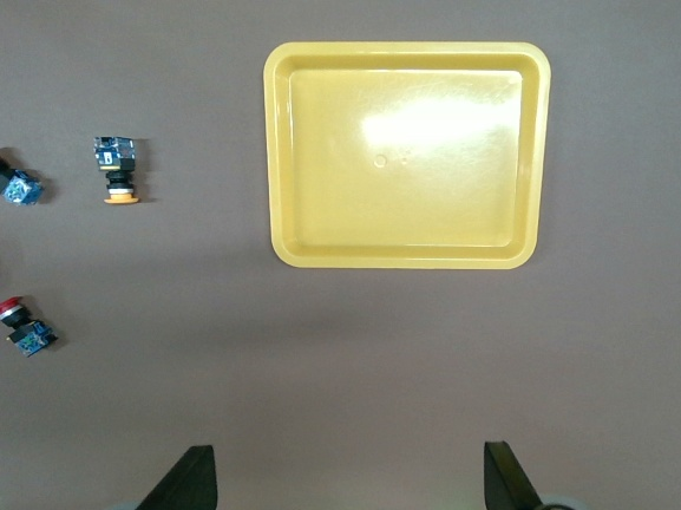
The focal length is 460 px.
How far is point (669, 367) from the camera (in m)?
0.63
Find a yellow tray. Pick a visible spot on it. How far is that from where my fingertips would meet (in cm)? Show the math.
Where the fingertips would meet: pixel (350, 451), depth ≈ 16.4 cm
Yellow tray: pixel (405, 146), depth ≈ 56.8 cm
Forward = object depth - fingertip depth = 56.8 - 16.4 = 40.4 cm
Right of the fingertips ≈ 4.2 cm
Down from the fingertips ≈ -23.2 cm
Distance = sqrt(forward^2 + right^2 + down^2) = sqrt(40.4^2 + 4.2^2 + (-23.2)^2) = 46.8 cm
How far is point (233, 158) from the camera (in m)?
0.58
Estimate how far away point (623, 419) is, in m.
0.65
